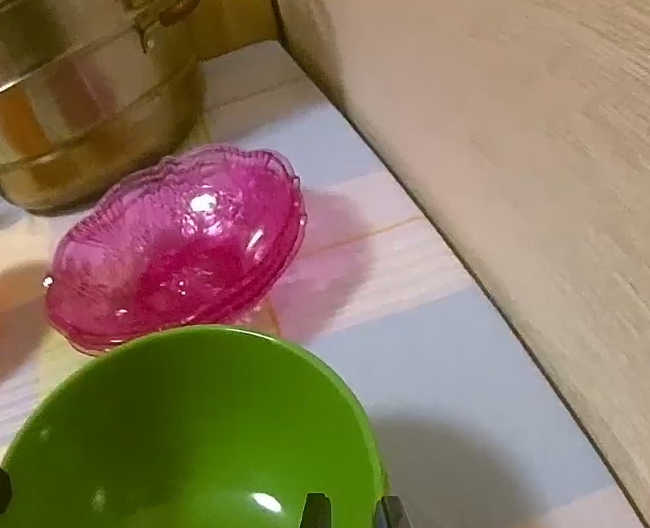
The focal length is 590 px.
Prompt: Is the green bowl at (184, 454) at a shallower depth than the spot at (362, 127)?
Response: Yes.

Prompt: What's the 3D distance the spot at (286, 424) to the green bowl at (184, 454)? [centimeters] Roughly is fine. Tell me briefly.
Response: It comes to 4cm.

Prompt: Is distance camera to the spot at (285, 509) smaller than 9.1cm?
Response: No.

